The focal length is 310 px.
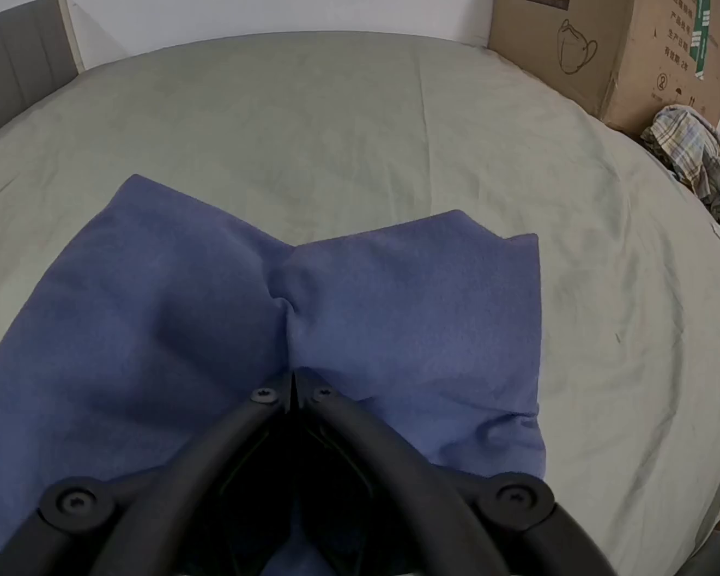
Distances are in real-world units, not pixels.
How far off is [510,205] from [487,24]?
1003mm

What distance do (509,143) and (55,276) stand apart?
396mm

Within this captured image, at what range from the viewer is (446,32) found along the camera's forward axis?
29.85 inches

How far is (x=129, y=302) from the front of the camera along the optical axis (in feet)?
0.38

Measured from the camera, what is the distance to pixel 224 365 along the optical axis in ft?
0.39

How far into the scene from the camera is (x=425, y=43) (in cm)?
65.0

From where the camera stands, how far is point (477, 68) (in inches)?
19.92

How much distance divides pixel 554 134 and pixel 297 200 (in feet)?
1.16

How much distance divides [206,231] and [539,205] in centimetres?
23.9

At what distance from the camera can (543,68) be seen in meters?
0.56

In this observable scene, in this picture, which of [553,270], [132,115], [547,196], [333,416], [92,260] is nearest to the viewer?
[333,416]

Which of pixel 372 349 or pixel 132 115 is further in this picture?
pixel 132 115

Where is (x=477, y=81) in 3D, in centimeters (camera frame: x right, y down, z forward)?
(22.2, -34.1, 43.7)

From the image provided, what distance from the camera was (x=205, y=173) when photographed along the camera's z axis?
0.688ft

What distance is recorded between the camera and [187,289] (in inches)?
4.95

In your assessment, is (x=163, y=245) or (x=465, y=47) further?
(x=465, y=47)

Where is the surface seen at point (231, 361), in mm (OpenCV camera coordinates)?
(-52, 32, 121)

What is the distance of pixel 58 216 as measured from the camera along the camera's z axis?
167 mm

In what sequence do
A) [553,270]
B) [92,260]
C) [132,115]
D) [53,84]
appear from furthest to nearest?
[53,84], [132,115], [553,270], [92,260]

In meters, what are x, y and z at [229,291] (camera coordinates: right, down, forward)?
(-0.058, 0.003, 0.130)

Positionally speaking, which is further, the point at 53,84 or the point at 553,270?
the point at 53,84

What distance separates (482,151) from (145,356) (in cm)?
30.5

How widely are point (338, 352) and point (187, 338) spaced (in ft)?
0.21
